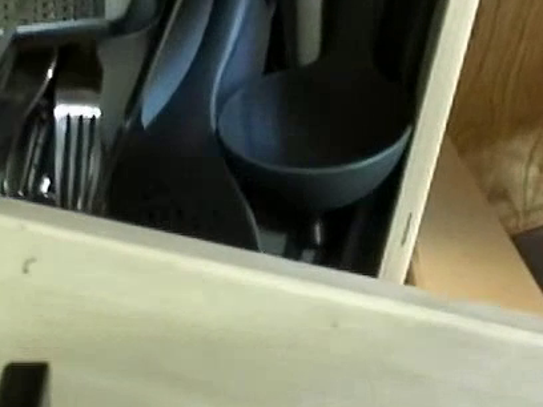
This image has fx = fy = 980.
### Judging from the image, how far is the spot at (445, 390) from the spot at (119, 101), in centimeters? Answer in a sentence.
A straight line from the spot at (445, 390) to the spot at (119, 101) would be 21.8 cm long.

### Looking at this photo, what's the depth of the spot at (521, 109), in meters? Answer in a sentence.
The distance between the lens and the spot at (521, 109) is 1.215 m.

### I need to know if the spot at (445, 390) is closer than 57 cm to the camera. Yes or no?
yes

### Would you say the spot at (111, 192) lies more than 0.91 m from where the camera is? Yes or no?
no

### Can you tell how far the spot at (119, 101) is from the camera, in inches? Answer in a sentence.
The range from the camera to the spot at (119, 101) is 18.5 in.

